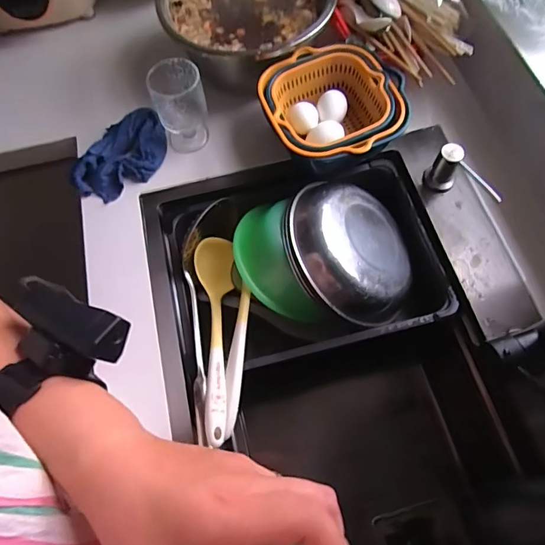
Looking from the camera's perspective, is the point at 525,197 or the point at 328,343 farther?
the point at 525,197

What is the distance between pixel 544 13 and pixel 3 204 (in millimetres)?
843

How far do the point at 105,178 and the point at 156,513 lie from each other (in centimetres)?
49.7

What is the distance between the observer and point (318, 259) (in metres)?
0.54

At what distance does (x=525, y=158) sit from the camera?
2.127ft

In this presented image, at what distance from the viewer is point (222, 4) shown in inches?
25.60

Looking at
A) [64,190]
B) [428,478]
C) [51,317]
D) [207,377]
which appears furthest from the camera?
[64,190]

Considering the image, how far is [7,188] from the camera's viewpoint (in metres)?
0.72

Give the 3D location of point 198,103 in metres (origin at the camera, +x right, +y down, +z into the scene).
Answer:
(-0.104, -0.238, 0.592)

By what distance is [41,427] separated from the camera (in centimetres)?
23.9

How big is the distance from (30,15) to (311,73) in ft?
1.73

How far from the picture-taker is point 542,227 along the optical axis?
26.57 inches

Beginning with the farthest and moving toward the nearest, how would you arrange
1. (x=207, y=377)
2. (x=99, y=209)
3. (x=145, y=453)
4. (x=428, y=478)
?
(x=428, y=478)
(x=99, y=209)
(x=207, y=377)
(x=145, y=453)

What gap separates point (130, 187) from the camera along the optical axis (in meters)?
0.61

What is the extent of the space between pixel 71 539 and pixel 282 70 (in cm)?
56.4

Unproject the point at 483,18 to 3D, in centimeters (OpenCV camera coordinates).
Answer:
(27.4, -33.0, 54.7)

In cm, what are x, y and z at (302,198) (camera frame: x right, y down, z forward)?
(4.0, -9.8, 55.9)

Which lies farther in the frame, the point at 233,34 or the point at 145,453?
the point at 233,34

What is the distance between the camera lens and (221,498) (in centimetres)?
21.7

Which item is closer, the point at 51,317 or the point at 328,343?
the point at 51,317

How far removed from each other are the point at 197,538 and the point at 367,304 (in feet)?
1.21

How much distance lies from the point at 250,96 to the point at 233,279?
0.30 m

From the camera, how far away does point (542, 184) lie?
0.65 m
